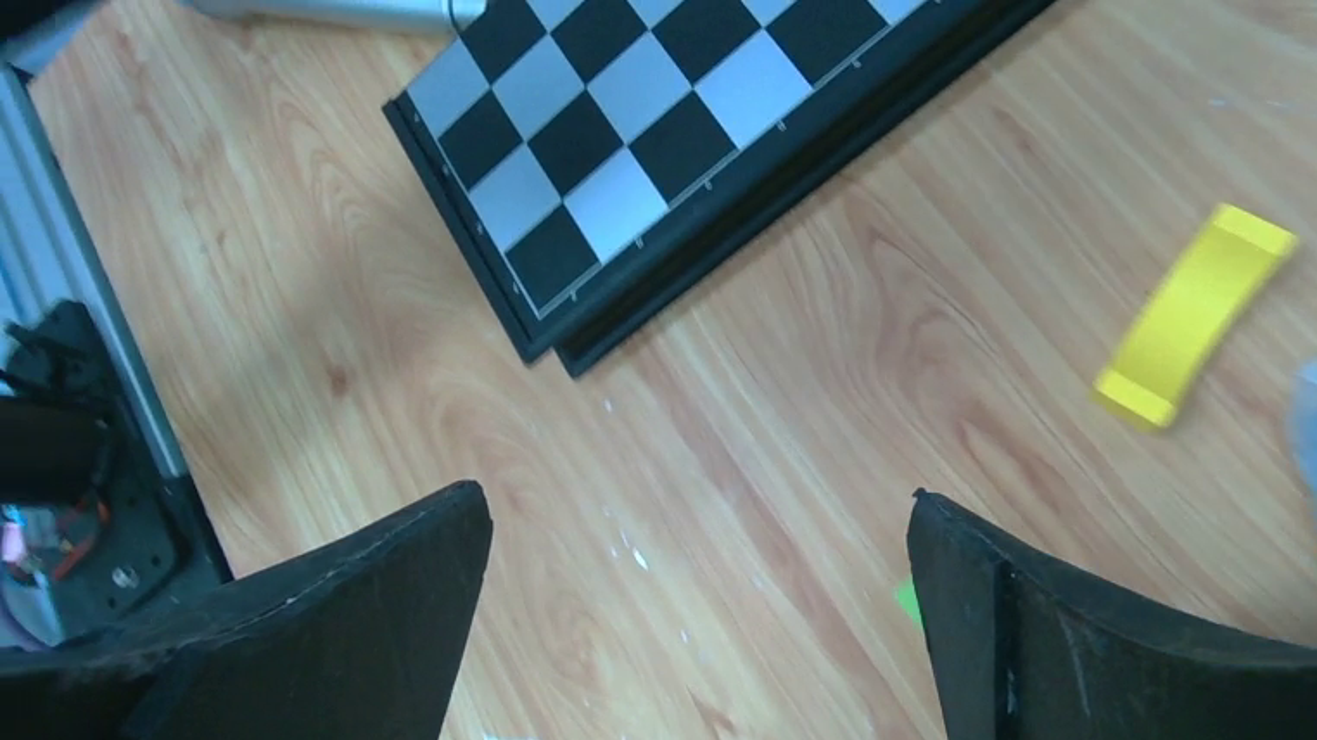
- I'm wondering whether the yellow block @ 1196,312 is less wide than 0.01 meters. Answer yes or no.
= No.
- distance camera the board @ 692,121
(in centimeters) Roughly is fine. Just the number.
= 30
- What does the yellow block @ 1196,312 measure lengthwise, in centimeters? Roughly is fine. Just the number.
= 8
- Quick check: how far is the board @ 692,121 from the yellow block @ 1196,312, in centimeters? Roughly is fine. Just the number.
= 20
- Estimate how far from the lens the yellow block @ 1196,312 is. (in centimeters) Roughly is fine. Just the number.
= 26
